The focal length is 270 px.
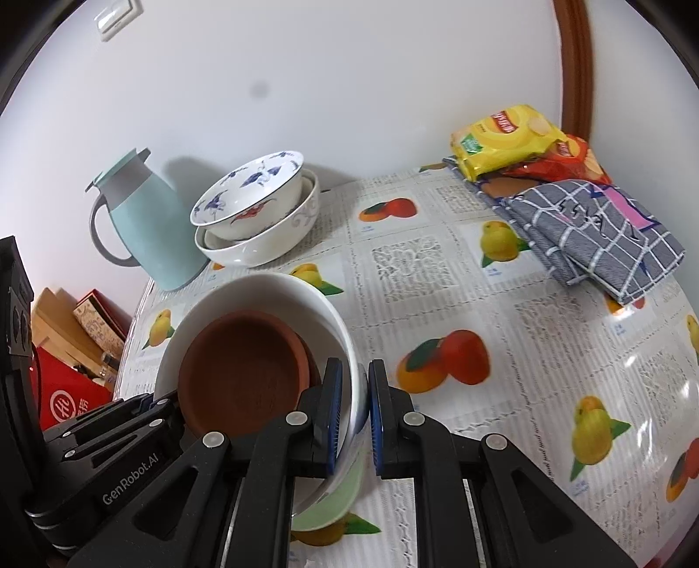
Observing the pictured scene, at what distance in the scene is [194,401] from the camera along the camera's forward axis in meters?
0.106

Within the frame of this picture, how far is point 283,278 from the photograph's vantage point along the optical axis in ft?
0.409

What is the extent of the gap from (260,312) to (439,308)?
18.5 centimetres

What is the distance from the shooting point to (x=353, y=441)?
0.083 meters

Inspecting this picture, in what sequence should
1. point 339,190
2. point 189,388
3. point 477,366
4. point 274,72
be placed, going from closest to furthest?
1. point 189,388
2. point 477,366
3. point 274,72
4. point 339,190

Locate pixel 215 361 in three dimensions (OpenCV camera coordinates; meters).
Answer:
(-0.072, 0.032, 0.122)

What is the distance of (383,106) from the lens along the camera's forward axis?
36.3cm

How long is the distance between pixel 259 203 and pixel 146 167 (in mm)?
231

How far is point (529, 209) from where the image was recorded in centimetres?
24.8

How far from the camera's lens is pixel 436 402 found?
0.203 m

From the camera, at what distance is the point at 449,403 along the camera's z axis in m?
0.200

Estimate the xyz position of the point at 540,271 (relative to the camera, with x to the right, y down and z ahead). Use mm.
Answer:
(210, -30, 252)

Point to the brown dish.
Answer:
[245, 372]

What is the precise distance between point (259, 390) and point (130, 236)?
1.201ft

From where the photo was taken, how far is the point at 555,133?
25.2cm

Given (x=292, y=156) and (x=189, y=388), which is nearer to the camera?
(x=189, y=388)

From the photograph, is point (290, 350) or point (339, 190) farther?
point (339, 190)

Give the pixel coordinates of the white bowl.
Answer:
(262,289)

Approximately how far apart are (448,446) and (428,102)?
1.611 feet
